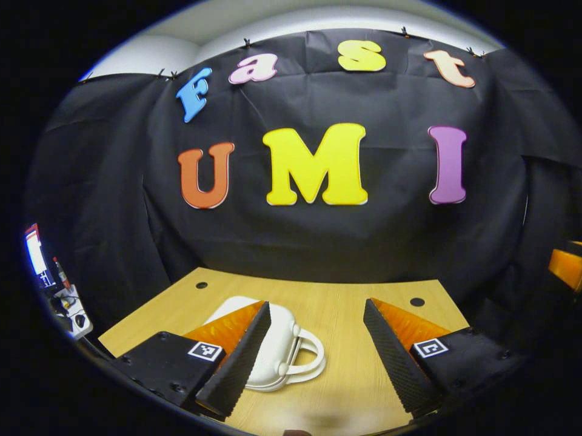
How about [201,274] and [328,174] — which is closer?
[328,174]

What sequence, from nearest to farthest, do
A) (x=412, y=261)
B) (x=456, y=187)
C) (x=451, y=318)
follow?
1. (x=451, y=318)
2. (x=456, y=187)
3. (x=412, y=261)

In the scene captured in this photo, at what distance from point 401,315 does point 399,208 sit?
514 mm

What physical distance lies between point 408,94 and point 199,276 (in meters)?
1.130

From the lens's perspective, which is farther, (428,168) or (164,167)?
(164,167)

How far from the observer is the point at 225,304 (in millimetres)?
386

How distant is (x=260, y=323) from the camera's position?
12.0cm

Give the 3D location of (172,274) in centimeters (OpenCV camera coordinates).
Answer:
(-63.2, 32.5, 82.9)

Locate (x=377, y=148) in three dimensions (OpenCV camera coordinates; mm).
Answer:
(258, -245, 509)

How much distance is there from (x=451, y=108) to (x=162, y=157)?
118.2cm

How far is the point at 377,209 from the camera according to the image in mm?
551

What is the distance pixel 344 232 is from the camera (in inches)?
23.48

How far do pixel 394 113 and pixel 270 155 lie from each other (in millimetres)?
443

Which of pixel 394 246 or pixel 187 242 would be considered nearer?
pixel 394 246

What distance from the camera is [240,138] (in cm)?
63.1

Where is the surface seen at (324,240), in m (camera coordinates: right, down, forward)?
(0.108, 0.083, 0.621)

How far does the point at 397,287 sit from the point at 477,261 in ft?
1.244

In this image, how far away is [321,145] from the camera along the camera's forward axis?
1.811 ft

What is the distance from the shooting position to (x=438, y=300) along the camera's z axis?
42.5 centimetres

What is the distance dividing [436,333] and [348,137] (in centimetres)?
58.9

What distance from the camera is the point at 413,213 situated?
51.8 centimetres

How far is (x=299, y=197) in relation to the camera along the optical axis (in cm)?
61.2

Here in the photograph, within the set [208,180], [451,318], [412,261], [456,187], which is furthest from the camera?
[208,180]
